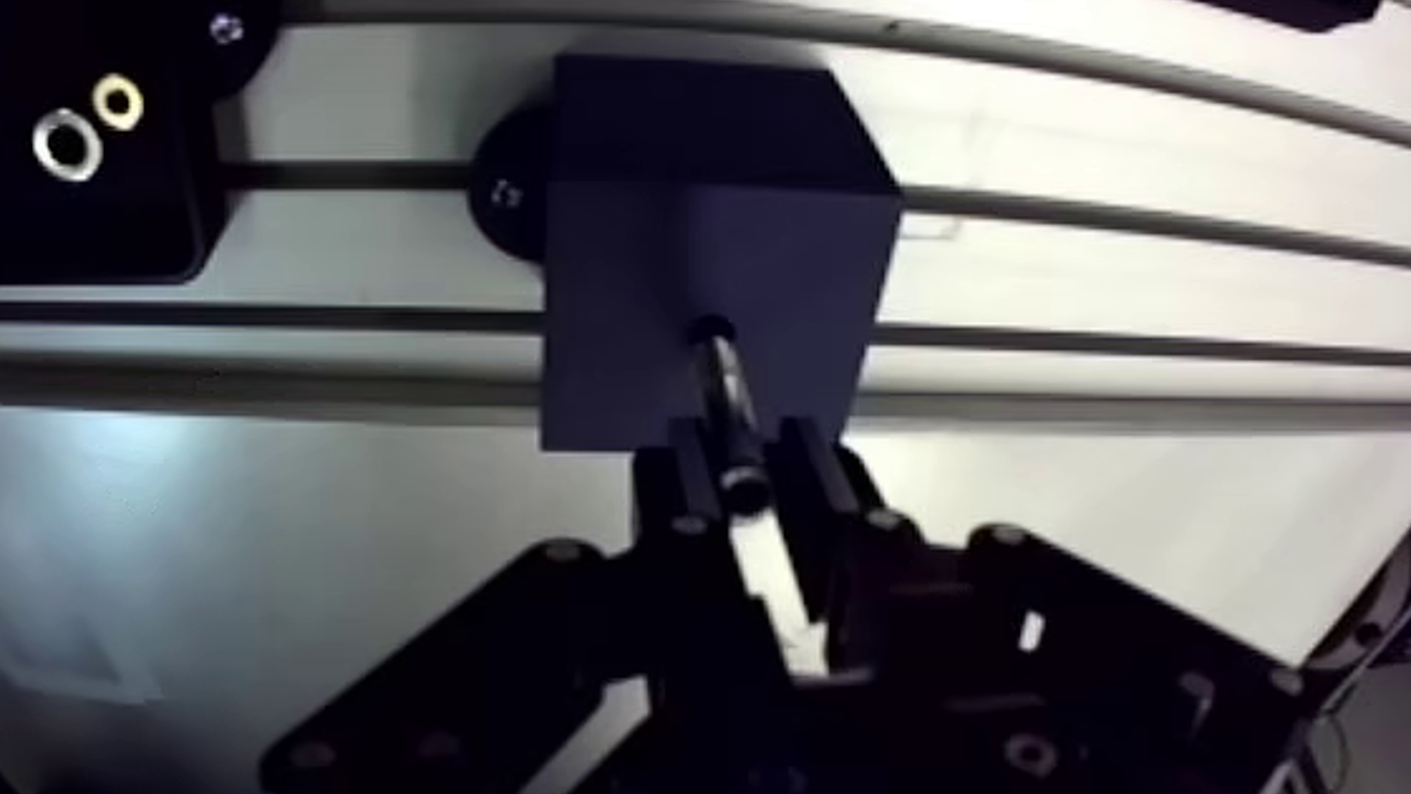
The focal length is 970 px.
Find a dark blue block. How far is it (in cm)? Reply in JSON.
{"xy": [706, 233], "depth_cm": 19.6}
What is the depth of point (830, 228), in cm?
19.5
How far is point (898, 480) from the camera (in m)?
0.33
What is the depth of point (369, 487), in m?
0.33
